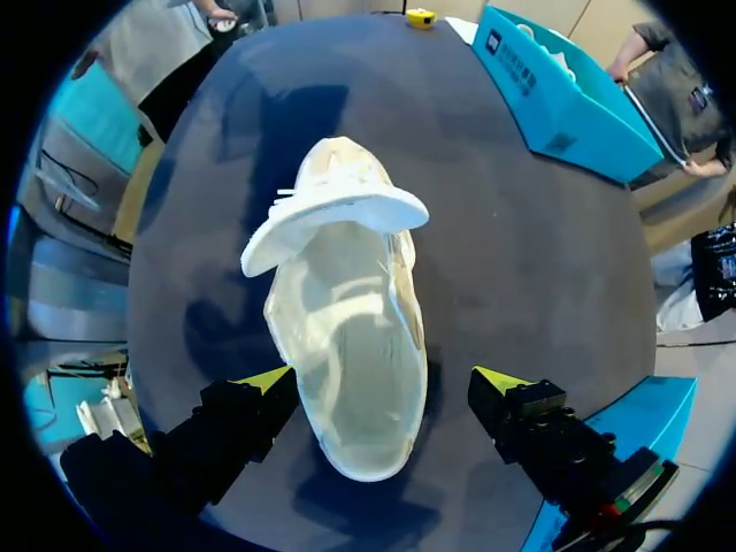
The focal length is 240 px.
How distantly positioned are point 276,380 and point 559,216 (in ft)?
1.184

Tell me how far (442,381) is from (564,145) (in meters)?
0.371

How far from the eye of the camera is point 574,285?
248 mm

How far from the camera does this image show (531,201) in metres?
0.263

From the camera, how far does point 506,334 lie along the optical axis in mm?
235

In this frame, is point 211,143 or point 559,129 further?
point 211,143

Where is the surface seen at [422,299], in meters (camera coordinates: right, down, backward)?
(0.038, 0.017, -0.237)

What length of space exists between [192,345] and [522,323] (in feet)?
1.270

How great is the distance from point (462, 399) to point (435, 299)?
0.111m

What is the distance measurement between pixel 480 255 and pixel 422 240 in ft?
0.215

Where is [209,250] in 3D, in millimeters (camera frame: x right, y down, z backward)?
(-210, -40, -236)

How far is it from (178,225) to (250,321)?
0.613 feet

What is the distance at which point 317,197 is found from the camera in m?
0.074

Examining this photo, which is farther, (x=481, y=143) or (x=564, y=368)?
(x=481, y=143)

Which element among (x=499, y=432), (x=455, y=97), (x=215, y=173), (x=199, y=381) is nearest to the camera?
(x=499, y=432)

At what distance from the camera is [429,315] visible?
0.235 m

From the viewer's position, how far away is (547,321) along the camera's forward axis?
23.9 cm

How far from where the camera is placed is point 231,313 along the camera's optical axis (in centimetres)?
22.6

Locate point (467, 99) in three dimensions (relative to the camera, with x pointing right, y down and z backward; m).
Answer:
(0.134, -0.295, -0.290)

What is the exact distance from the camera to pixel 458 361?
229 millimetres

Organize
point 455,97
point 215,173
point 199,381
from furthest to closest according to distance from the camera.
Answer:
point 455,97, point 215,173, point 199,381

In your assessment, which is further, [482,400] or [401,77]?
[401,77]

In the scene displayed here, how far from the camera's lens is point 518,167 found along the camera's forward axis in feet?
0.889
